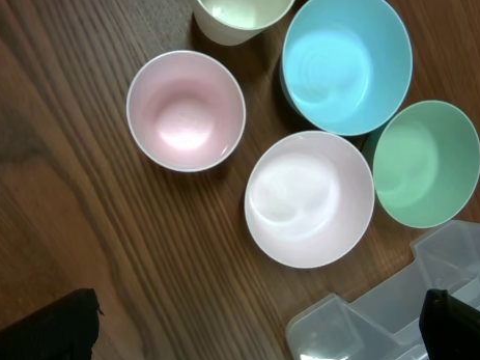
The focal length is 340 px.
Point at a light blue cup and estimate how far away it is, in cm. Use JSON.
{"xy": [347, 60], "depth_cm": 32.4}
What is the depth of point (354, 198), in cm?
31.5
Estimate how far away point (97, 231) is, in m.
0.293
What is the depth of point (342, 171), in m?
0.318
